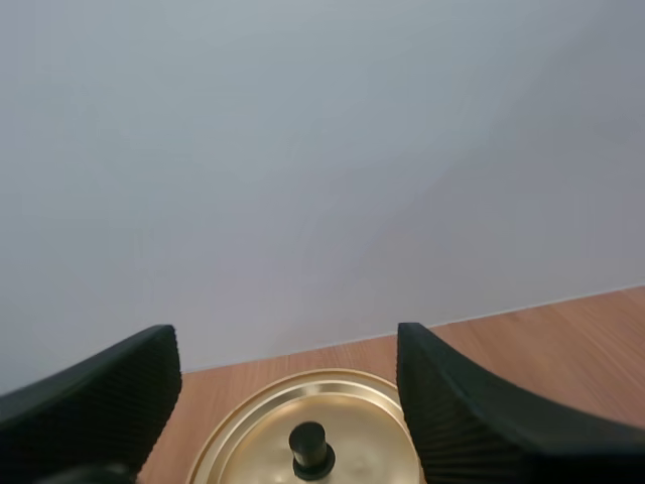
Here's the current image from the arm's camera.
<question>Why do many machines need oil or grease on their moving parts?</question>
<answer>Oil or grease reduces friction, so the parts move smoothly and wear out more slowly.</answer>
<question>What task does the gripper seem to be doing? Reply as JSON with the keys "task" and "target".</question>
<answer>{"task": "possibly reaching to grasp a lid by its knob", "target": "black knob on a round gold-coloured lid"}</answer>
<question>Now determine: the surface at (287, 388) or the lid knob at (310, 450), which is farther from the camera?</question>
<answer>the surface at (287, 388)</answer>
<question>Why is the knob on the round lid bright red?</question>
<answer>The knob isn't red; it's black.</answer>
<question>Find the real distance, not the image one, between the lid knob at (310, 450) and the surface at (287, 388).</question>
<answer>85 mm</answer>
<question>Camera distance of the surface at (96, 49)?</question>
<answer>312 mm</answer>
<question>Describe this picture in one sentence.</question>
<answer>Two dark gripper fingers are open on either side of a round, gold-coloured lid with a black knob, on a brown wooden surface in front of a plain pale wall.</answer>
